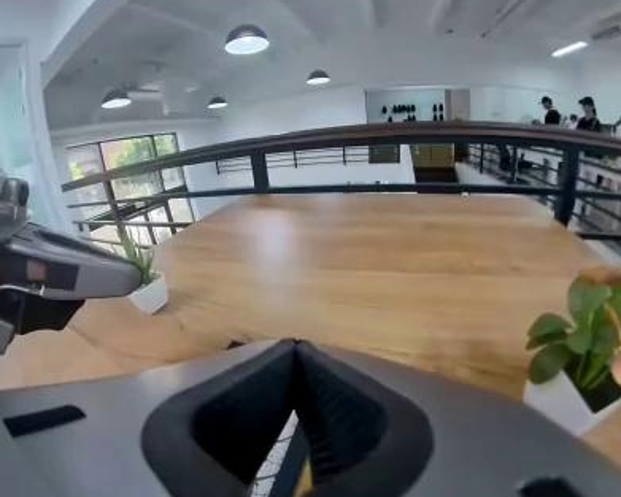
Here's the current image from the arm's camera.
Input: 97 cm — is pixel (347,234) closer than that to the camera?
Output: Yes.
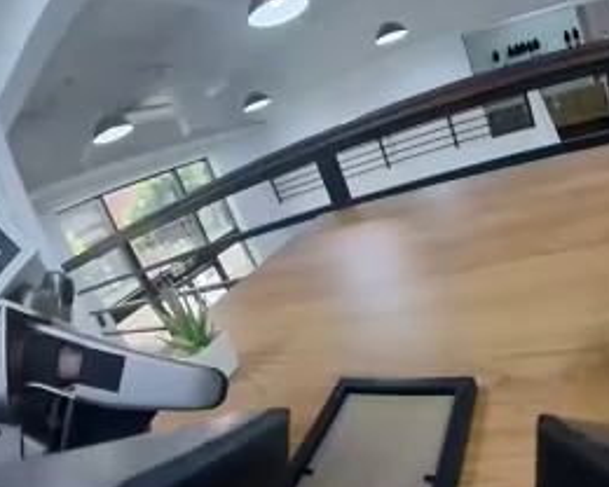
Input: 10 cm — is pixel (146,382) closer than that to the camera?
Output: No.
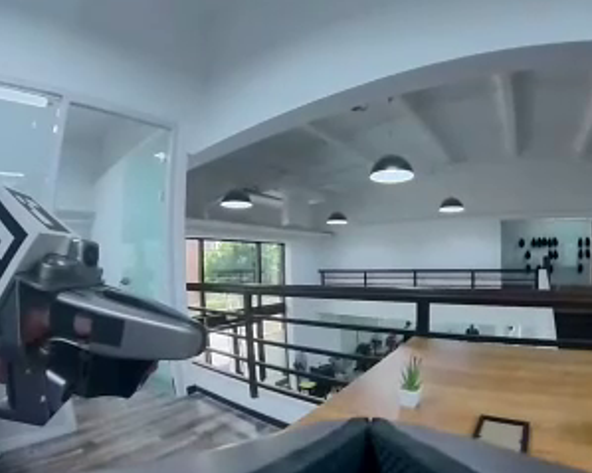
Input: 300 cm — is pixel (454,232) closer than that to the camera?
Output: No.
